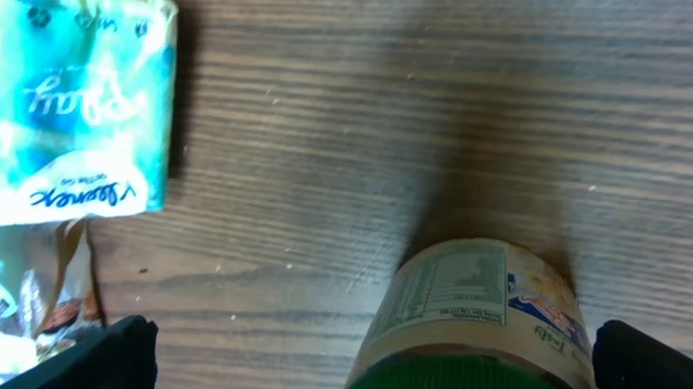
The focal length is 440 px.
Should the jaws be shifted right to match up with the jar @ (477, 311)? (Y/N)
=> Y
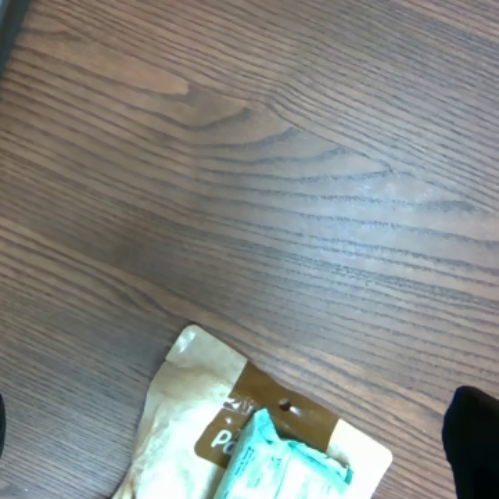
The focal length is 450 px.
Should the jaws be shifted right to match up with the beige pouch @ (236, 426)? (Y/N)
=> Y
